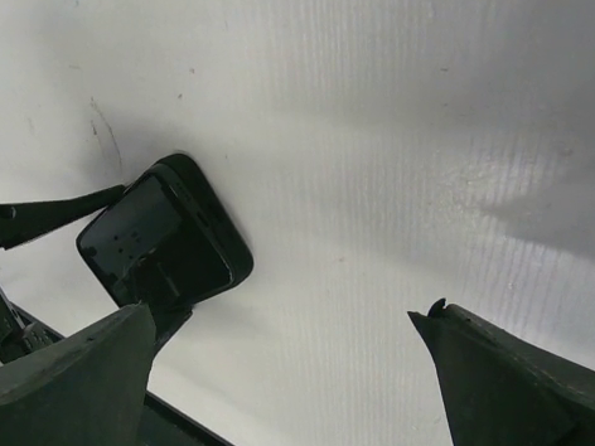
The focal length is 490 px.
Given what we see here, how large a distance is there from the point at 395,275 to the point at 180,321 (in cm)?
14.7

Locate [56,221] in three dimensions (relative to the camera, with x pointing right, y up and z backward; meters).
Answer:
(-0.125, 0.001, -0.253)

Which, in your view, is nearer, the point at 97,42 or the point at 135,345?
the point at 135,345

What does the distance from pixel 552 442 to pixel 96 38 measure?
26.3cm

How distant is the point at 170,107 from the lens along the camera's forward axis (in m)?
0.243

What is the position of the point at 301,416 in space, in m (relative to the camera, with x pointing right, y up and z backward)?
(0.003, -0.116, -0.286)

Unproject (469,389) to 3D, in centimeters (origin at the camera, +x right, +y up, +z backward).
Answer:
(4.1, -4.0, -11.5)

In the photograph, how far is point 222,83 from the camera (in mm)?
216

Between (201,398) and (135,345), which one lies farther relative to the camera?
(201,398)

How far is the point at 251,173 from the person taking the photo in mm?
227

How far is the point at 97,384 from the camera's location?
104 mm

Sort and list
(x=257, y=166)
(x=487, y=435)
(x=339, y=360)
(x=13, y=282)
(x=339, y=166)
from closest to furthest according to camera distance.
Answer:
(x=487, y=435) < (x=339, y=166) < (x=257, y=166) < (x=339, y=360) < (x=13, y=282)

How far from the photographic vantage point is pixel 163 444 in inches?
17.70

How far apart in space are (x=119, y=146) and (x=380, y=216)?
0.167 metres

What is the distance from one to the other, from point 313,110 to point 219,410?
9.57 inches

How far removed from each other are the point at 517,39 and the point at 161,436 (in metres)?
0.438

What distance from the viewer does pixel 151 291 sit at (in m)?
0.288

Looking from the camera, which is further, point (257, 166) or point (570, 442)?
point (257, 166)

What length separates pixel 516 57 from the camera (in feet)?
0.470

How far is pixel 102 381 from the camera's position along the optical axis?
10.7cm

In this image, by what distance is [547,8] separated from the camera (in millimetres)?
134

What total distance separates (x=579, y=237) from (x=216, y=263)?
0.533 ft

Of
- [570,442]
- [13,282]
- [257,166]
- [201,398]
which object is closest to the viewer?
[570,442]
